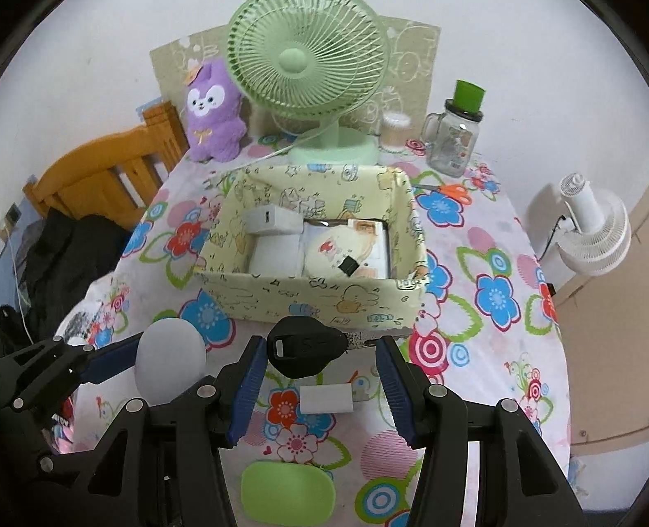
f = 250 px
> Hey, which is nearer the camera, the black key at pixel (303, 351) or the tablecloth at pixel (480, 367)?
From the camera's viewpoint, the closer of the black key at pixel (303, 351) and the tablecloth at pixel (480, 367) is the black key.
> Report the depth value at point (318, 290).
Seen from the camera, point (318, 290) lies at a depth of 192 mm.
> Find the distance between the patterned box at pixel (316, 301) and the camera.
Relative to the camera, the patterned box at pixel (316, 301) sits at a depth of 206 mm.
> Tell which is farther away: the white adapter at pixel (327, 398) or point (504, 223).
Of the white adapter at pixel (327, 398) and point (504, 223), the more distant from the viewpoint is point (504, 223).
> Compute the depth of point (242, 466) in camera coordinates.
From the look of it, point (242, 466) is 182 mm from the camera.
> How far does the camera sit from point (497, 268)?
From the lens, point (497, 268) is about 309 mm away.
